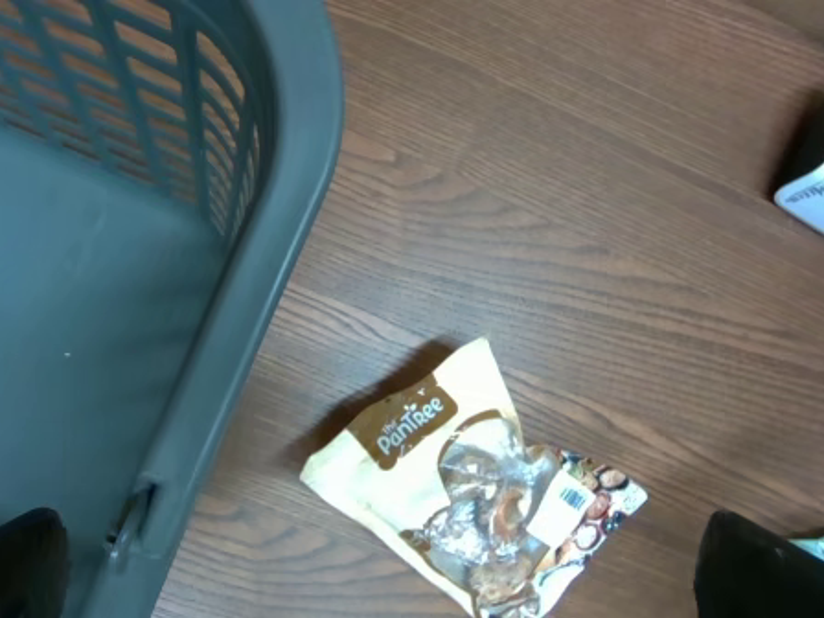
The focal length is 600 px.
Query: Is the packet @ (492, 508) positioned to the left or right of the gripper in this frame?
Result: That's right.
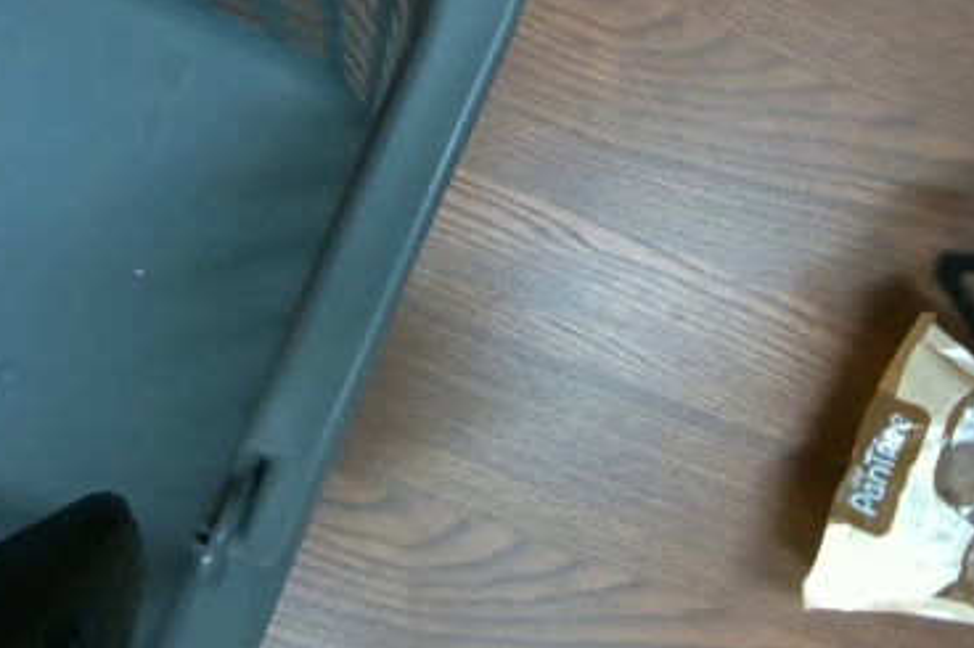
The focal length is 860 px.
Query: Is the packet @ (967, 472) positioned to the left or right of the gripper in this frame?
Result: That's right.
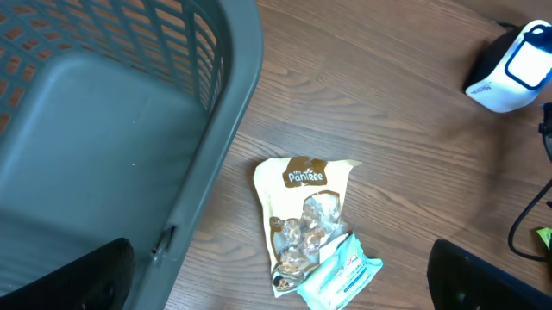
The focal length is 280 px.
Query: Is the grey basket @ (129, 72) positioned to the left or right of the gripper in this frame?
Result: That's left.
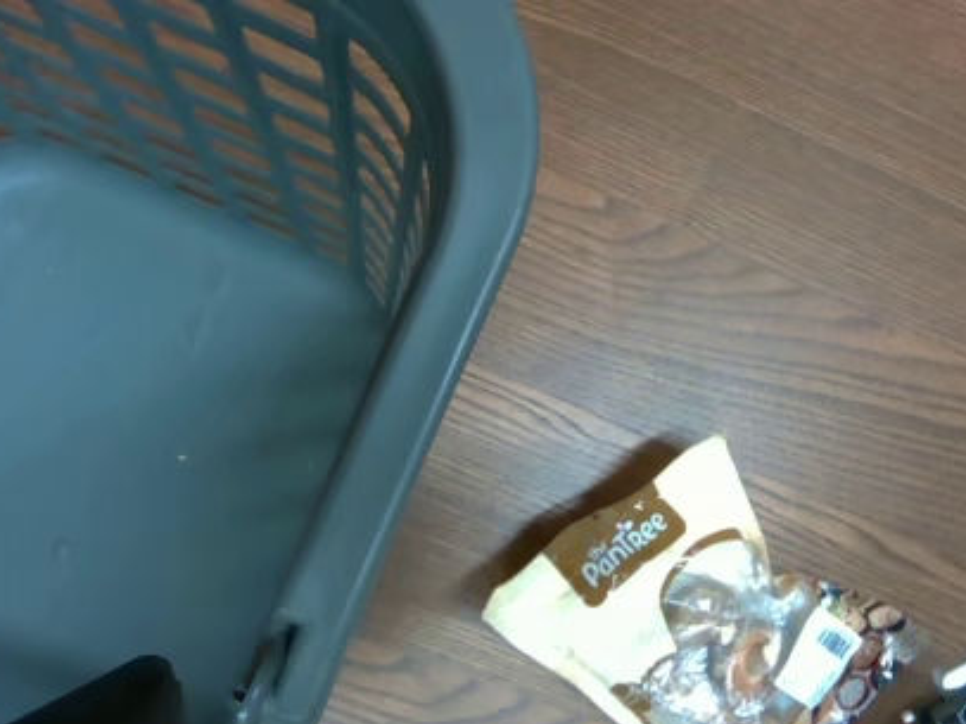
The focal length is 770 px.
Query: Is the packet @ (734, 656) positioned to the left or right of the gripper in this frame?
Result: That's right.
